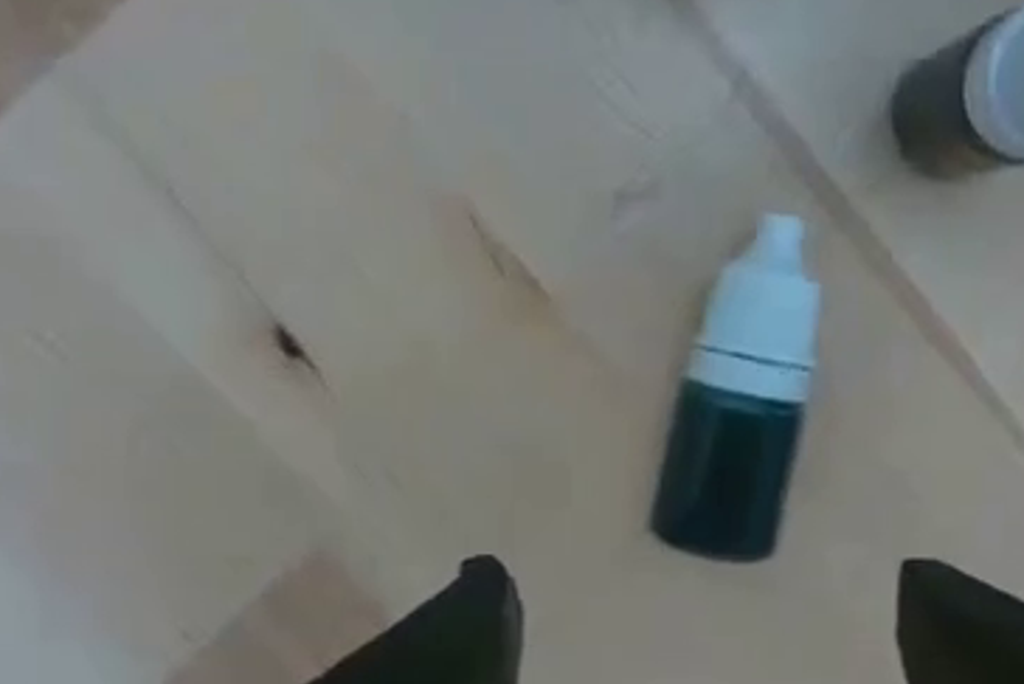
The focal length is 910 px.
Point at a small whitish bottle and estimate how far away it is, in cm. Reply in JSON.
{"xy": [738, 420], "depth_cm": 13.1}
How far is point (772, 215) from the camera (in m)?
0.137
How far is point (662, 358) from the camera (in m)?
0.140
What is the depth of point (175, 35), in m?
0.127
